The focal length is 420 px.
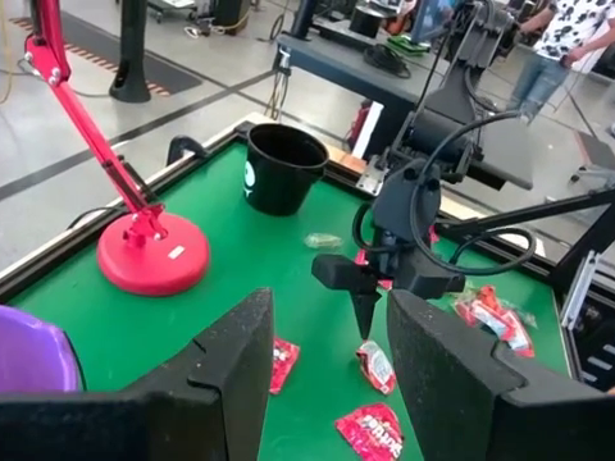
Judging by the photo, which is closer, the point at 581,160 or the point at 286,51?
the point at 286,51

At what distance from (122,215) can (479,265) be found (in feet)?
2.148

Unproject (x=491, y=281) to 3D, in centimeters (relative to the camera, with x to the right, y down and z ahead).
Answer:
(34.5, 9.6, 78.9)

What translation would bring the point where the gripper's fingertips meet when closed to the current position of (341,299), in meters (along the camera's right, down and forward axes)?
(0.044, 0.083, 0.519)

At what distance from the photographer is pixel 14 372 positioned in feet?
1.085

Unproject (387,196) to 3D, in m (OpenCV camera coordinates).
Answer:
(0.078, -0.033, 0.411)

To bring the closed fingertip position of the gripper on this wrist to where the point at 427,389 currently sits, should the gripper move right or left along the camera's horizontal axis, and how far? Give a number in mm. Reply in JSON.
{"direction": "right", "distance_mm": 17}

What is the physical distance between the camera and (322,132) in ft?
10.266

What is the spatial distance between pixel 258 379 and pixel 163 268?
491 millimetres

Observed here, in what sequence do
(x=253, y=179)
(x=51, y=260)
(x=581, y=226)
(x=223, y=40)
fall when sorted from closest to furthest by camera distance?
(x=51, y=260) → (x=253, y=179) → (x=581, y=226) → (x=223, y=40)

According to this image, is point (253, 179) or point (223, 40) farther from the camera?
point (223, 40)

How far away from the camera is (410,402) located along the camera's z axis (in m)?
0.090

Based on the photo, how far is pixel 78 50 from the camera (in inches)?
118.53

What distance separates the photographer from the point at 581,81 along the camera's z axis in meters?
5.656

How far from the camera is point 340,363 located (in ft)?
1.763

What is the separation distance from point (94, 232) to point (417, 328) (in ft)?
1.895

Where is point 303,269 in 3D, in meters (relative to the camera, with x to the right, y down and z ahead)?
(-0.008, 0.062, 0.655)

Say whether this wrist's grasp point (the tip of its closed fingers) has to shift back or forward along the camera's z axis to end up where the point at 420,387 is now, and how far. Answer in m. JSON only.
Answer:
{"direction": "back", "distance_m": 0.025}

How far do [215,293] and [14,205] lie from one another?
1580 mm

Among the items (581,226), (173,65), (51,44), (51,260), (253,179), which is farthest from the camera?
(173,65)

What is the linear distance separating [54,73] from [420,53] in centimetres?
128.0

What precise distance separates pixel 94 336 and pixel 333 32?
1131mm

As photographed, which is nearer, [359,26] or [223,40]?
[359,26]

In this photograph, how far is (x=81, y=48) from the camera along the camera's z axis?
306.2 cm

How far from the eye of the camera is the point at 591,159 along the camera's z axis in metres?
4.376

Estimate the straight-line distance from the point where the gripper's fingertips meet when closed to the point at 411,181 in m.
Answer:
0.320

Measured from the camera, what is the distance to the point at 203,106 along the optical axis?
288.8cm
